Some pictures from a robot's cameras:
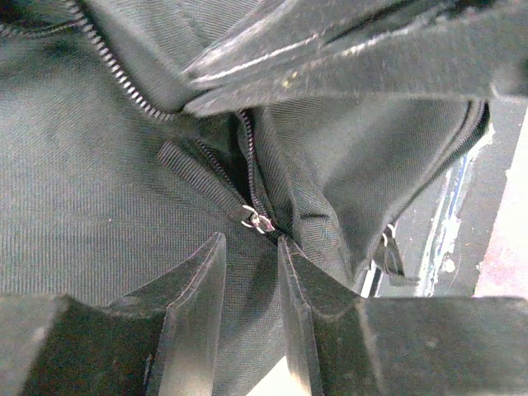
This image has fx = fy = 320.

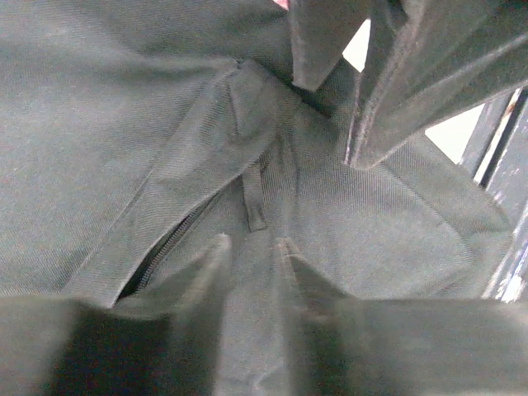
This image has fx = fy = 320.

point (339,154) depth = 17.6 centimetres
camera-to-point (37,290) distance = 17.7 centimetres
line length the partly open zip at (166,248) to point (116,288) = 3.3 centimetres
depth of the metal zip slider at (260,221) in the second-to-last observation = 15.0 centimetres
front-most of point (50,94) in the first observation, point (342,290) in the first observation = point (342,290) in the first observation
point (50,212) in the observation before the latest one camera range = 12.5 centimetres
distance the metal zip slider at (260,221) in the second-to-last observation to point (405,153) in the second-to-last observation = 9.0 centimetres
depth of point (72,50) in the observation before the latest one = 12.9 centimetres
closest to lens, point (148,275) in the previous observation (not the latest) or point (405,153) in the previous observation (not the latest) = point (148,275) in the previous observation (not the latest)
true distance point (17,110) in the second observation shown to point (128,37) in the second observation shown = 6.9 centimetres
